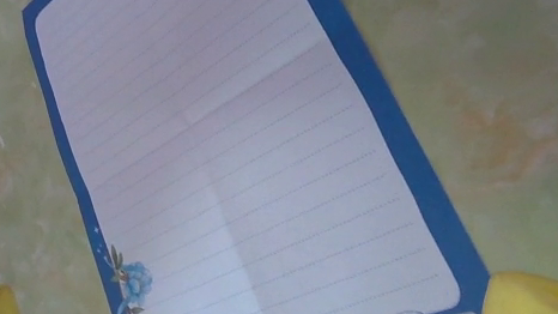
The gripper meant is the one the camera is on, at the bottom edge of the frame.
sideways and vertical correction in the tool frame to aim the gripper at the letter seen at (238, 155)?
left by 0.3 centimetres, then down by 2.6 centimetres
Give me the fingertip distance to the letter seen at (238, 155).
10.9 centimetres
